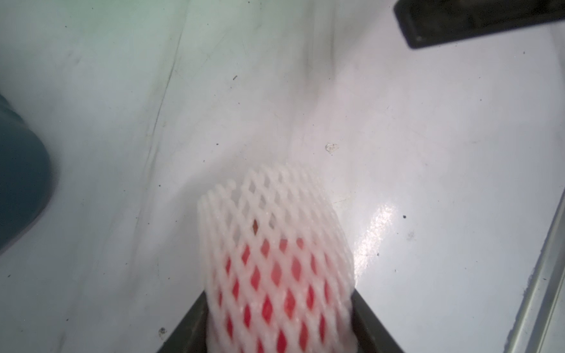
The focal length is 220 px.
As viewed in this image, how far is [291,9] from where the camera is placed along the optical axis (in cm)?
18.8

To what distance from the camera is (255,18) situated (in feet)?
0.596

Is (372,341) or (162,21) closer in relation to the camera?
(372,341)

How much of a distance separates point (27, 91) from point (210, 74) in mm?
124

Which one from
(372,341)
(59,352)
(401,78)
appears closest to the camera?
(372,341)

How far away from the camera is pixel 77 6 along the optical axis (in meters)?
0.163

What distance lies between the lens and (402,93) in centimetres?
18.4

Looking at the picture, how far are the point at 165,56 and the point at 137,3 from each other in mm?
52

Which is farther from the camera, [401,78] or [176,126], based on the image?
[401,78]

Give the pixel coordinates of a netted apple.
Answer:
[276,272]

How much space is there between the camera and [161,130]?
0.152m

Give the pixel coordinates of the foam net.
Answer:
[275,201]

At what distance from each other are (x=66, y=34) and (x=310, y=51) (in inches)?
7.32

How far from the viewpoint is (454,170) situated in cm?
17.6

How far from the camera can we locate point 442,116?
0.606ft

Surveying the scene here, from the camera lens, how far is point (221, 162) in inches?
6.03

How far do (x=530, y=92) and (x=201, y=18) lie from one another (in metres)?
0.302

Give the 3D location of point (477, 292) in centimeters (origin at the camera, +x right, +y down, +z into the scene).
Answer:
(14.1, 7.9, 15.8)

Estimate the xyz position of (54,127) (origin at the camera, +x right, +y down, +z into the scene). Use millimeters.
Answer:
(-155, -31, 144)
